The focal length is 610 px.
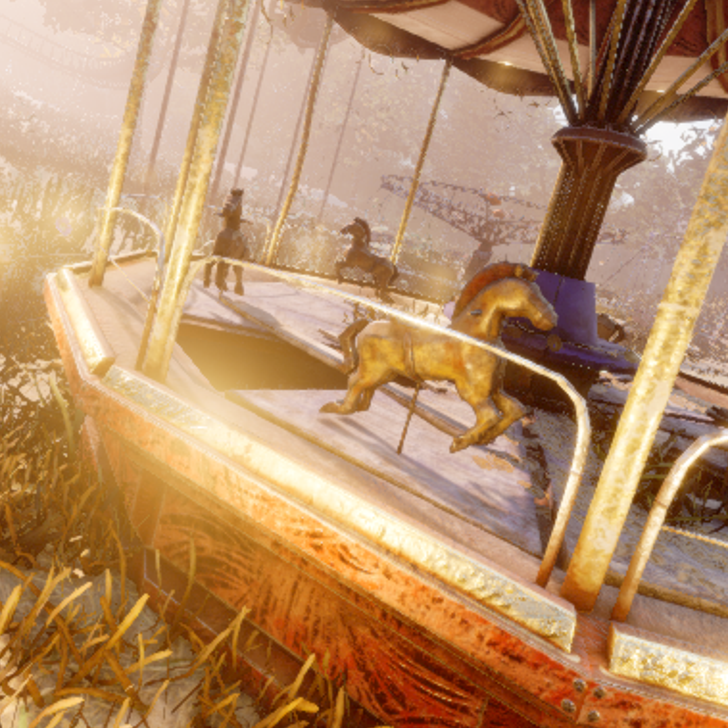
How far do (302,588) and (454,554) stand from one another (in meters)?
0.95

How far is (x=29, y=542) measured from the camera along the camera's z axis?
9.99ft

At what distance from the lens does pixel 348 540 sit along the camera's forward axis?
206 cm

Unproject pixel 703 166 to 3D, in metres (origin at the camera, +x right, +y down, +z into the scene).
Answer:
(36.71, -22.19, 71.23)

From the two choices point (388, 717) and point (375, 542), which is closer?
point (375, 542)

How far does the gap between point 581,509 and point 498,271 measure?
1184 mm

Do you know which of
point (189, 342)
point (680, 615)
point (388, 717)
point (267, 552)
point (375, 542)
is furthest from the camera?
point (189, 342)

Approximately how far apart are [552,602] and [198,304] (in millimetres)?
3916

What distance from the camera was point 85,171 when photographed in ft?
74.0

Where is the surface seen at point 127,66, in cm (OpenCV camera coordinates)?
(-1626, -2045, 3826)

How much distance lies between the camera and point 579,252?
18.2ft

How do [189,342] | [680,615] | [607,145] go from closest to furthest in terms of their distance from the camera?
[680,615] < [607,145] < [189,342]

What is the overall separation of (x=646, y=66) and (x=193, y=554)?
492 centimetres

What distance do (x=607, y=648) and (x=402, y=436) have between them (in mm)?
1363

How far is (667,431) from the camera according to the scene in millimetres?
5610

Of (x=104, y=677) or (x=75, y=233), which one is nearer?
(x=104, y=677)

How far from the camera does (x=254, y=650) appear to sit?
2.88 meters

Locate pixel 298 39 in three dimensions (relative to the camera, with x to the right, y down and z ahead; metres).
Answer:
(-2.70, -13.34, 23.65)

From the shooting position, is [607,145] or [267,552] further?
[607,145]

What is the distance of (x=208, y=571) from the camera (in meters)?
2.92

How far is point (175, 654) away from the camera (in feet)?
9.56

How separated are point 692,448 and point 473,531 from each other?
0.78 metres

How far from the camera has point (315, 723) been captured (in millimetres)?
2649
